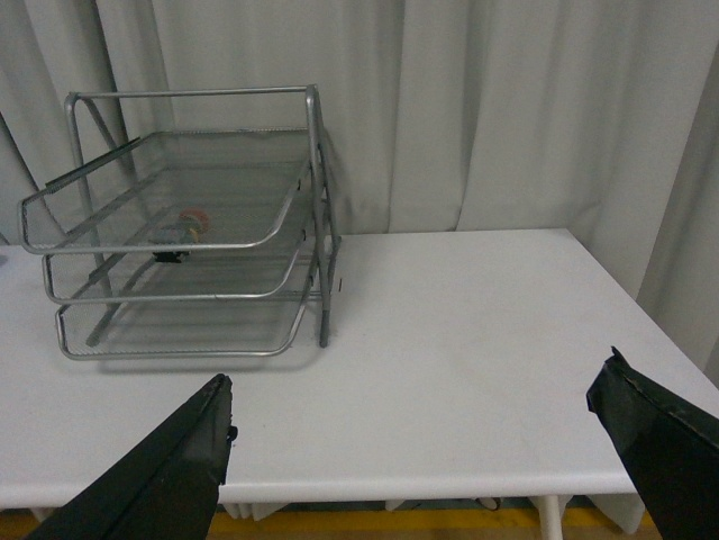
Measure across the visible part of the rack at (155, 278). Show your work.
True size ≈ 39.1 cm
Edge pixels: (21, 229), (334, 219)
Size in the image = sqrt((334 - 21)^2 + (229 - 219)^2) = 313 px
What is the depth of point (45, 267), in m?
0.44
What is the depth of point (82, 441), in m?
0.41
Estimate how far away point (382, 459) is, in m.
0.38
